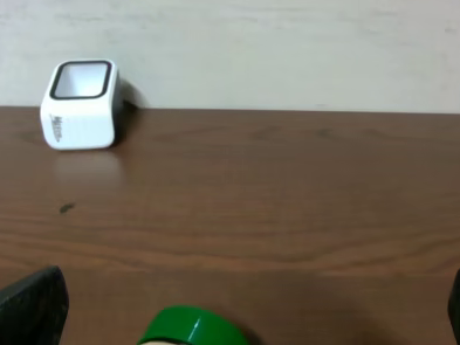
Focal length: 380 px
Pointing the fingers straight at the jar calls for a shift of 0.031 metres to the left and 0.095 metres down.
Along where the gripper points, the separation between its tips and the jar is 0.067 metres.
